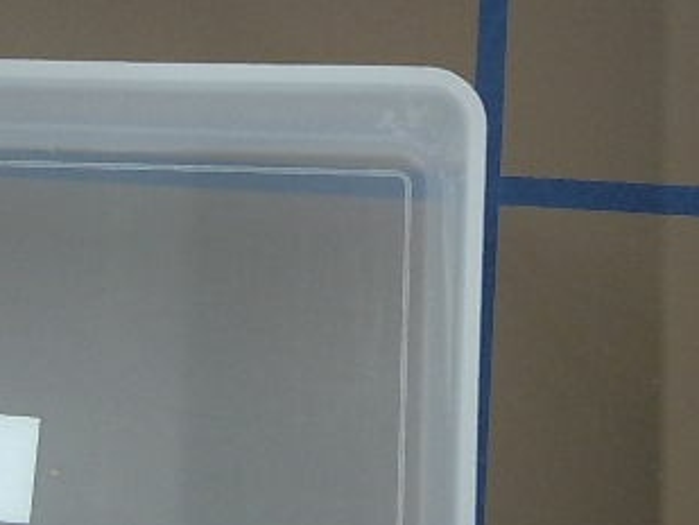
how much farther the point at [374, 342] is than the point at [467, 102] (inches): 4
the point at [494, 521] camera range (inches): 14
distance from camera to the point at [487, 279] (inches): 14
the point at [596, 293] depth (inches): 14
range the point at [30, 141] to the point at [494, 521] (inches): 8
